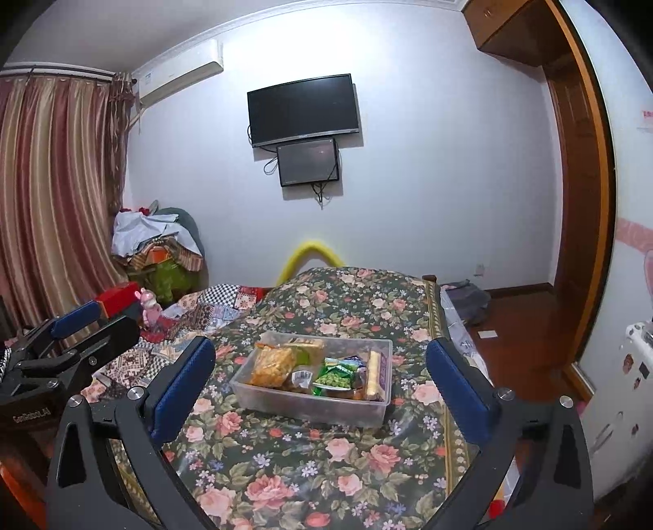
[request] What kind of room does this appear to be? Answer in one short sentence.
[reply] It appears to be a bedroom.
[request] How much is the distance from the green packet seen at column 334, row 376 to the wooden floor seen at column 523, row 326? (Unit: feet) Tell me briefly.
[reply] It's about 5.6 ft.
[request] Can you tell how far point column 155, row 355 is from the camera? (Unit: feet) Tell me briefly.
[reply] Roughly 2.5 ft.
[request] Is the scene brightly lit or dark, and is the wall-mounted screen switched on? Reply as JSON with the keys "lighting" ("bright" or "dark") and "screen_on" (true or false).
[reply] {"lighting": "bright", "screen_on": false}
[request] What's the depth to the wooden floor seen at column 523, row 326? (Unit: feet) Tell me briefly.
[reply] Depth: 4.3 ft.
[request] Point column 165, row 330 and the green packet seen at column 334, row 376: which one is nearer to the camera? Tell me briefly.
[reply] That would be the green packet seen at column 334, row 376.
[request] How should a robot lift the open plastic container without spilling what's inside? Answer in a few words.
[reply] Grip opposite sides and keep it level.
